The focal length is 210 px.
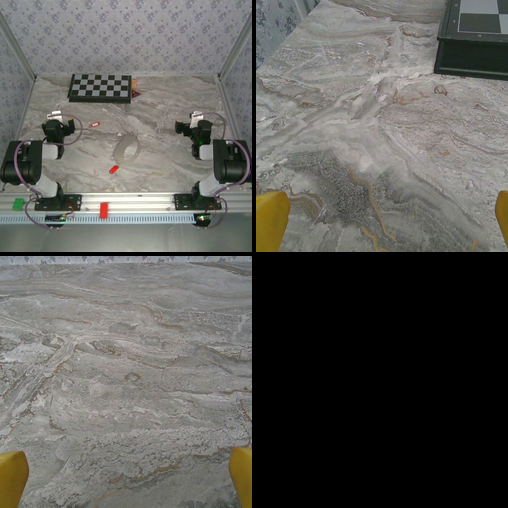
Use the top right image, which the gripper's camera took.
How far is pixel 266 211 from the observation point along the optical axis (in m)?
0.080

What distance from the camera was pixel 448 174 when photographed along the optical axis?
0.514 feet

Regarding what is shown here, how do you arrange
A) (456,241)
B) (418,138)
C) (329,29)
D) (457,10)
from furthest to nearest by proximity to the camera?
(329,29) → (457,10) → (418,138) → (456,241)

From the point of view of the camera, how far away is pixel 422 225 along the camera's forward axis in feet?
0.449

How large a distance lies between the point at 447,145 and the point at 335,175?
0.096 metres

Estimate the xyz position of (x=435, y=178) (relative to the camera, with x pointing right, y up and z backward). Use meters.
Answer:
(0.041, -0.040, -0.156)

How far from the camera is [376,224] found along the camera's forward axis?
141mm

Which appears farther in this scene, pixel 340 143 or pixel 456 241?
pixel 340 143

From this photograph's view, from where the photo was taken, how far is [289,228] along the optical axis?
0.478 ft

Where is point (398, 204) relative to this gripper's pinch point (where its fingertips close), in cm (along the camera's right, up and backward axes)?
(0.8, -2.1, -5.5)

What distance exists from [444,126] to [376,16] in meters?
0.240

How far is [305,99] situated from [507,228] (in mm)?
209

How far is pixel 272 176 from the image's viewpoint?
0.566 feet

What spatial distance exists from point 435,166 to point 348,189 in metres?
0.070

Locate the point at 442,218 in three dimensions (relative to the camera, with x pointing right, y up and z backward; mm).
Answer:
(41, -63, -138)

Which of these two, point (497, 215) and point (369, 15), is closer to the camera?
point (497, 215)

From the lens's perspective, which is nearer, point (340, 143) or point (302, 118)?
point (340, 143)

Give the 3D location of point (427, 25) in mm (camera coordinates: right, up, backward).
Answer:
(65, 146, -296)

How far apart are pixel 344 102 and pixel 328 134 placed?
4.2 centimetres

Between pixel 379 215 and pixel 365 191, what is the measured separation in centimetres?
2.1

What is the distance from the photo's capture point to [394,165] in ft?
0.546

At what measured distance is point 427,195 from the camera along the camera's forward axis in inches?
5.88

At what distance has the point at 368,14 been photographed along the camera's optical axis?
338 millimetres

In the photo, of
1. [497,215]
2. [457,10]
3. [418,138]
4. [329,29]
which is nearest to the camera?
[497,215]

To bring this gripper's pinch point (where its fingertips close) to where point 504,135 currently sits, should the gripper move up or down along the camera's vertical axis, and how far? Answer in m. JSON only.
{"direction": "up", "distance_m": 0.027}

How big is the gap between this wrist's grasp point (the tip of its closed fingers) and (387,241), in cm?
5.8

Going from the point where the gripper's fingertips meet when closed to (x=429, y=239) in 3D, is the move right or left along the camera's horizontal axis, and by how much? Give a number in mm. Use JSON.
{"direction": "right", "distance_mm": 27}
